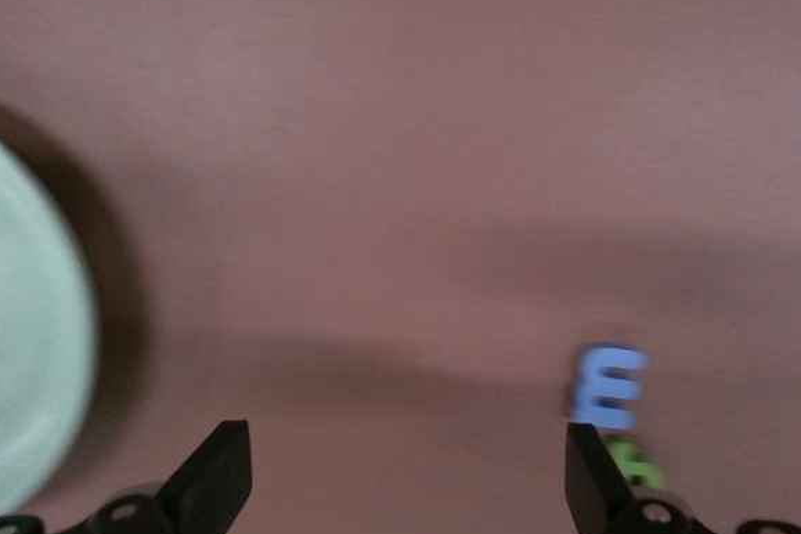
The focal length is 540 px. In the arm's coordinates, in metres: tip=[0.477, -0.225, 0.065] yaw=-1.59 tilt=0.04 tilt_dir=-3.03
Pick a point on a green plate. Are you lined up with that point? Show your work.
Green plate: at (44, 306)
Where the gripper would land: (417, 369)
Offset right in the image ≈ -0.159 m
Offset up in the image ≈ 0.032 m
Image right, in the arm's axes = (cos(yaw), sin(yaw)) = (cos(-1.59), sin(-1.59)) = (-0.019, -1.000)
Image up, in the arm's axes = (-sin(yaw), cos(yaw)) = (1.000, -0.019)
Move = offset right * image right + offset up * image up = -0.159 * (-0.019, -1.000) + 0.032 * (1.000, -0.019) = (0.035, 0.158) m
New position = tip + move = (0.477, -0.225) + (0.035, 0.158) = (0.512, -0.067) m
Length of the move = sqrt(0.035^2 + 0.158^2) = 0.162 m
Lined up (within 0.02 m)? 0.162 >= 0.02, so no
